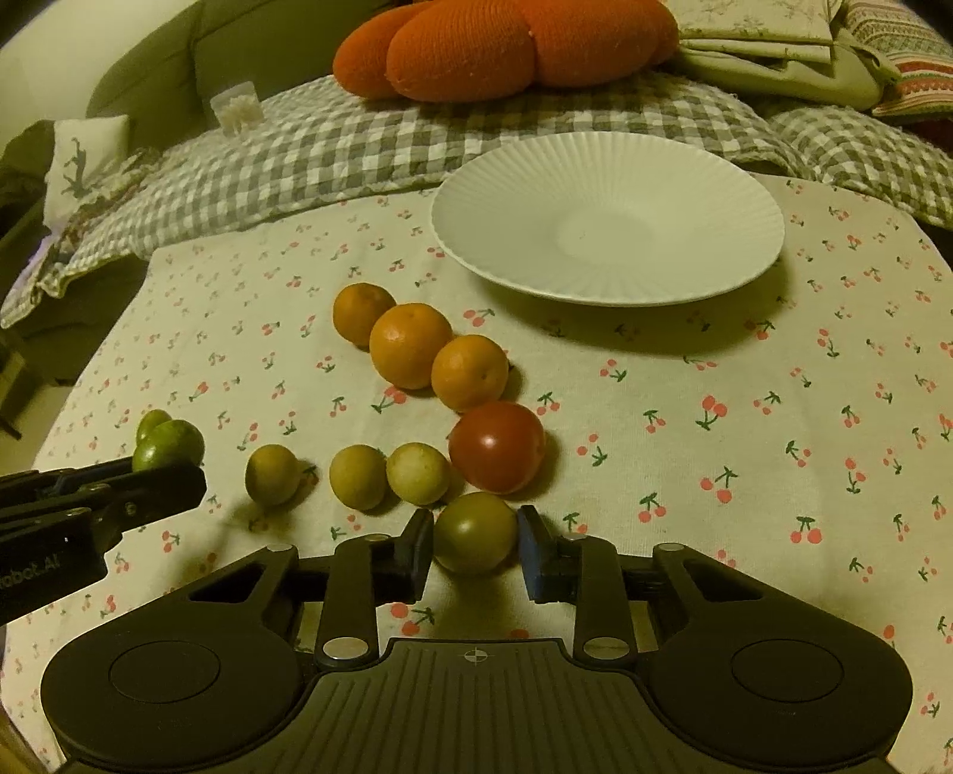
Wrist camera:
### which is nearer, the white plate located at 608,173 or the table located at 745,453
the table

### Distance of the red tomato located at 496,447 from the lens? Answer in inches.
6.5 in

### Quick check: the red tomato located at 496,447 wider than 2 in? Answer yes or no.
no

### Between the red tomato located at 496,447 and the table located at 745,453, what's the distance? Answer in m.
0.107 m

